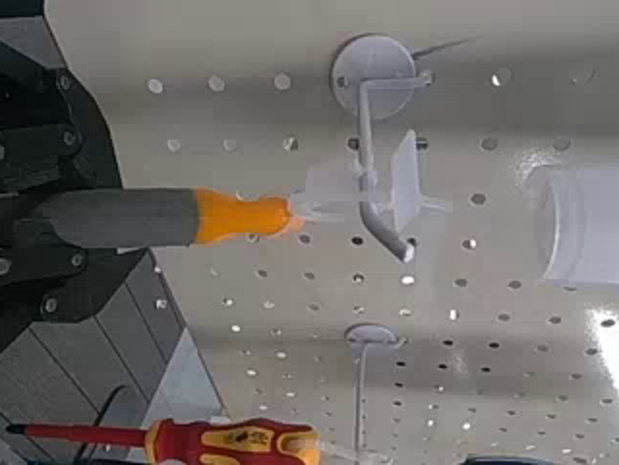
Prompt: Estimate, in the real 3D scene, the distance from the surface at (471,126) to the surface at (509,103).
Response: 1.7 cm

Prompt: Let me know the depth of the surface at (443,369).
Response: 29.3 cm

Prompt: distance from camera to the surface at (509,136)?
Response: 17.6 cm

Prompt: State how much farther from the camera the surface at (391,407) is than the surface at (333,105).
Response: 16.0 cm

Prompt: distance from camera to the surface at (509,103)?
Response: 16.7 cm

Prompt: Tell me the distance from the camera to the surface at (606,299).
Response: 22.7 cm

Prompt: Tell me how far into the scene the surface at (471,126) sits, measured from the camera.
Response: 17.6 cm

